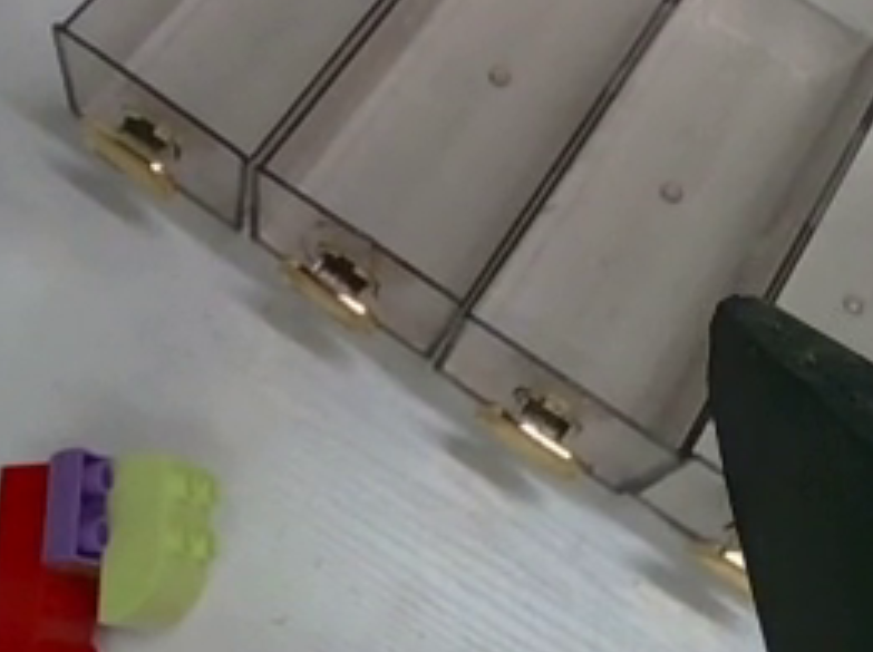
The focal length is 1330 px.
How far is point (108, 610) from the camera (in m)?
0.374
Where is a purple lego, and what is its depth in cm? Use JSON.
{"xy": [75, 536], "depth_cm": 37.3}
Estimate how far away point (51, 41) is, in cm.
49.6
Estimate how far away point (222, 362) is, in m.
0.455
